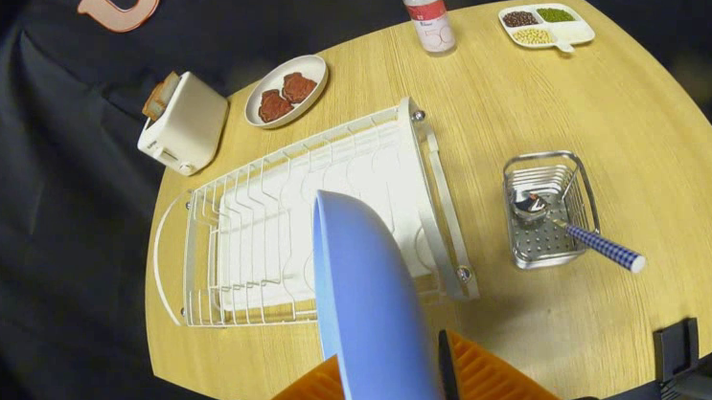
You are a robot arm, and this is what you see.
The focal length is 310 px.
I'm wondering how far the round wooden table located at (650, 138) is from the white toaster located at (182, 122). Tell me briefly.
77.3 cm
Where along the depth axis is the round wooden table located at (650, 138), counting from the camera? Tell me briefly.
Roughly 25.4 cm from the viewpoint.
What's the camera depth reading for the white toaster located at (182, 122)? Tell me briefly.
Roughly 54.5 cm from the viewpoint.
How far away does the spot at pixel (198, 27) sit from the point where this was shot? Tell me briefly.
59.2 cm, roughly.
Estimate how far from the lens the spot at pixel (519, 230) is. Answer in a sentence.
Its depth is about 28.5 cm.
Let me know the depth of the spot at pixel (335, 52). Answer in a sentence.
I'd estimate 60.4 cm.
From the camera, how far is the spot at pixel (447, 205)? Answer in a sentence.
Its depth is about 34.8 cm.
